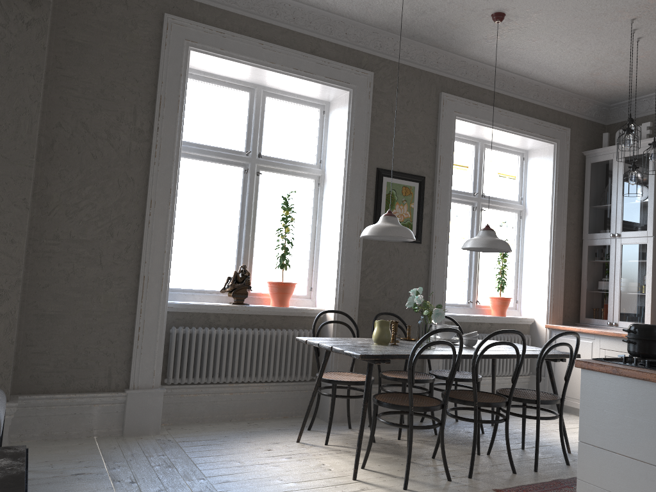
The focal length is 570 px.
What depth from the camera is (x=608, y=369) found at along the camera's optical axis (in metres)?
2.42

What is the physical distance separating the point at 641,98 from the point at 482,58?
1977 mm

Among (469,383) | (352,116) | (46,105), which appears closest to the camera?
(46,105)

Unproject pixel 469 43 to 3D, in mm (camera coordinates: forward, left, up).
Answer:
(4969, -1022, 1776)

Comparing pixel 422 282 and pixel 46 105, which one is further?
pixel 422 282

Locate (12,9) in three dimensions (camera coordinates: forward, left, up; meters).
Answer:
(3.45, 2.07, 1.44)

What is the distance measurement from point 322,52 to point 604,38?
92.1 inches

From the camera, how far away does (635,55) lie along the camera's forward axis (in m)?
4.99

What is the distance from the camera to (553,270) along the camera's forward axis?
5.97 meters

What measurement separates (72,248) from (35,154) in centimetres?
64

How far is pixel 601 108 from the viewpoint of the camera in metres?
6.35

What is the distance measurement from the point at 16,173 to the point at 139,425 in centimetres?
182

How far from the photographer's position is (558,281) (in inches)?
236

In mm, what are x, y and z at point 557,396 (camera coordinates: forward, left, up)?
(3976, -1433, -1053)

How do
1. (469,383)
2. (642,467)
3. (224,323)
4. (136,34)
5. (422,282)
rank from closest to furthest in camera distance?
1. (642,467)
2. (136,34)
3. (224,323)
4. (422,282)
5. (469,383)

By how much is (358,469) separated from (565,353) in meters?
1.80

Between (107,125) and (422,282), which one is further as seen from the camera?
(422,282)

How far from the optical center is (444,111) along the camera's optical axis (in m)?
5.30

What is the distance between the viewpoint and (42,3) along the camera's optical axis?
11.6ft

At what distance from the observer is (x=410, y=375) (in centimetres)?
323

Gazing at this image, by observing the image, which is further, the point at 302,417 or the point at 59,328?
the point at 302,417

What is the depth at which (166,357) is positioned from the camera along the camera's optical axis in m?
4.24

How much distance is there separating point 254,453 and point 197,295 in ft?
4.63
